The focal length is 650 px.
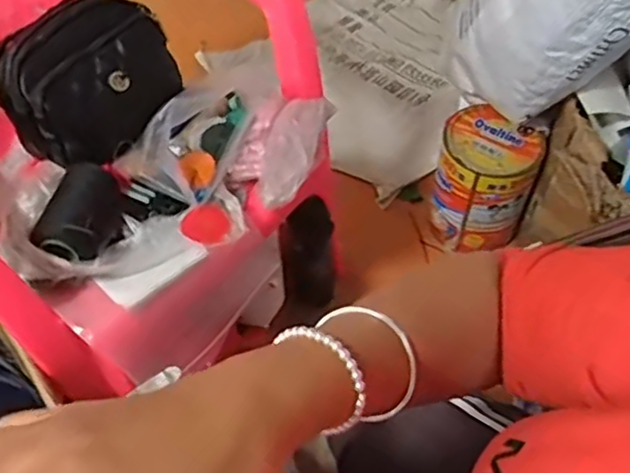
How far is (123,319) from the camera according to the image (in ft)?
2.18

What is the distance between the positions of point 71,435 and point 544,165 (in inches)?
32.65

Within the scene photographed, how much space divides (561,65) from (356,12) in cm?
70.4

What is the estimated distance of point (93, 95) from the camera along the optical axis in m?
0.72

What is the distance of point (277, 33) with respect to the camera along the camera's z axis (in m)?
0.77

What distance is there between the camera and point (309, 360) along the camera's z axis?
0.29 meters

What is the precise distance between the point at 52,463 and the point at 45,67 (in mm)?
584

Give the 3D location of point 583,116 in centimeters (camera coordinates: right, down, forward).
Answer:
(35.1, -15.6, 84.5)

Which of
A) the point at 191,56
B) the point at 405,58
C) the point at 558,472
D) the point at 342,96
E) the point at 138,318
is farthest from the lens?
the point at 191,56

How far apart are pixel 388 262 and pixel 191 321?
1.490 feet

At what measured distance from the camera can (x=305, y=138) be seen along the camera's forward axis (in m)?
0.75

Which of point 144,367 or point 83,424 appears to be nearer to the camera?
point 83,424

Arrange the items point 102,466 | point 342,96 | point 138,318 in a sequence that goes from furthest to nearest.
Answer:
point 342,96
point 138,318
point 102,466

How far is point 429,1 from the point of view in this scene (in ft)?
4.61

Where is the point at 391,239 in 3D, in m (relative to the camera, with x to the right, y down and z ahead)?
(0.130, 0.005, 1.105)

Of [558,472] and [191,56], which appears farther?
[191,56]

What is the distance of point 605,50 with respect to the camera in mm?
755

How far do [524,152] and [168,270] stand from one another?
548 mm

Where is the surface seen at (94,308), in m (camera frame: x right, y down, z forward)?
(-0.226, 0.074, 0.664)

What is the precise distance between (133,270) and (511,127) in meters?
0.59

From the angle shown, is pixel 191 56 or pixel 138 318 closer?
pixel 138 318

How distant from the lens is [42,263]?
2.184ft

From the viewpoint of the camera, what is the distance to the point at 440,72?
1.25 metres
